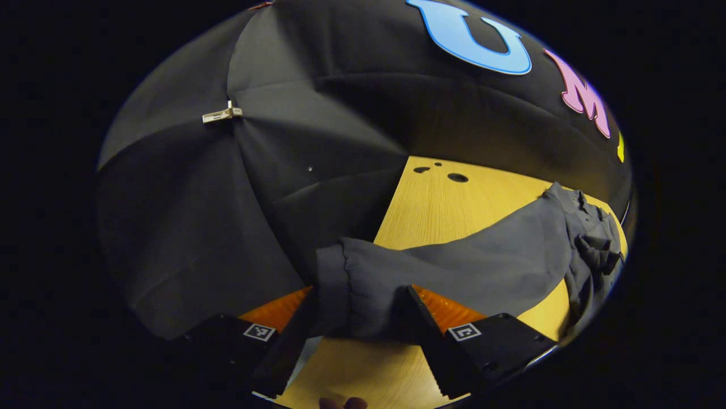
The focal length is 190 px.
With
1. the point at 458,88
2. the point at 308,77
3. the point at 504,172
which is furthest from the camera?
the point at 504,172

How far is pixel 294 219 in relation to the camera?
0.470 m

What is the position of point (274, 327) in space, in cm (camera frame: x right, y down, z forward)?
(-4.8, 7.4, 7.1)

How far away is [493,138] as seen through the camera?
364mm

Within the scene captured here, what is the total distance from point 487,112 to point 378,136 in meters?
0.313

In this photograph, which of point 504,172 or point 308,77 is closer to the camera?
point 308,77

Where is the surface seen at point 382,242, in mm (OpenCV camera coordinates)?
(28, 54, 251)

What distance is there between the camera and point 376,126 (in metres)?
0.447

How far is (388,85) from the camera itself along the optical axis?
13.47 inches

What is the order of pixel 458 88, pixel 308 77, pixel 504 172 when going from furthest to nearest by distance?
pixel 504 172 > pixel 308 77 > pixel 458 88

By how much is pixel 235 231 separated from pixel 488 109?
2.290ft

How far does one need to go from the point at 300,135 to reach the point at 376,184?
26.3cm

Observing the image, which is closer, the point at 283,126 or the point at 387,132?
the point at 283,126

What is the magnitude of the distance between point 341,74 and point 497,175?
523 millimetres

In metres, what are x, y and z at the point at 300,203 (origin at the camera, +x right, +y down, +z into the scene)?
(-0.164, -0.018, 0.468)

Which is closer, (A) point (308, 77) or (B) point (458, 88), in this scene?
(B) point (458, 88)

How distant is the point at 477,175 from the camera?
403mm

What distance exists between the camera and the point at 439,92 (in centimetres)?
32.1

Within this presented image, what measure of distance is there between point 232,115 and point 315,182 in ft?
0.975

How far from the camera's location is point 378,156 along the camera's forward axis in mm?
494

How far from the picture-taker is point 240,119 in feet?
0.980

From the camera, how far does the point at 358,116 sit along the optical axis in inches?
16.77

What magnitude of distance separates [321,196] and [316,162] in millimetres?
107
